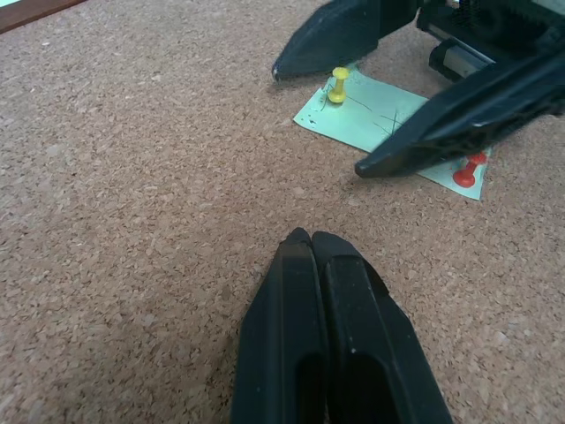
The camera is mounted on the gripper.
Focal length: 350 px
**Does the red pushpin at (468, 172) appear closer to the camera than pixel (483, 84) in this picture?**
Nope.

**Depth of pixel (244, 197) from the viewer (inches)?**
4.6 inches.

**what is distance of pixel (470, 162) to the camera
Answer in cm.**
12.1 centimetres.

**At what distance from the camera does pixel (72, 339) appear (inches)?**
3.4 inches.

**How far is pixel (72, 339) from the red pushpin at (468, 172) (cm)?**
13.5 centimetres.

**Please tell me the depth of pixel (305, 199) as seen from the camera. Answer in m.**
0.118 metres.

